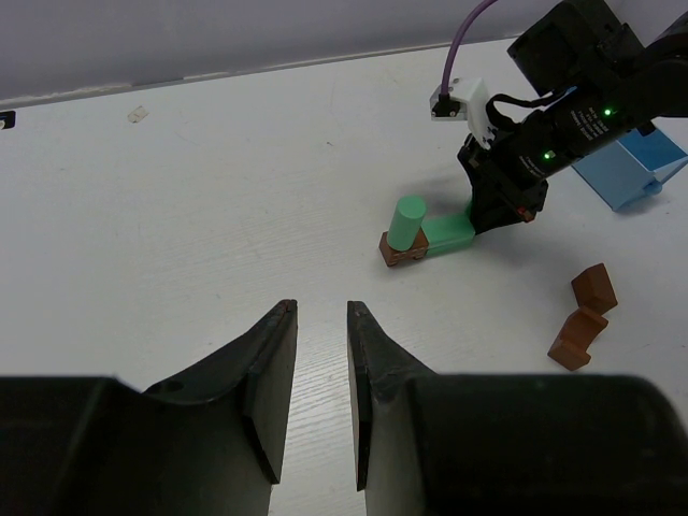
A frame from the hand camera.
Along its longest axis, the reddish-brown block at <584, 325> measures 65 millimeters.
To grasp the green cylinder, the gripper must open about 29 millimeters.
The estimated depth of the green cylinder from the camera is 409 millimeters.
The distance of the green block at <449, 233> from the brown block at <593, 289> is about 163 millimeters.
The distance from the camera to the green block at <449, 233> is 474 millimeters.
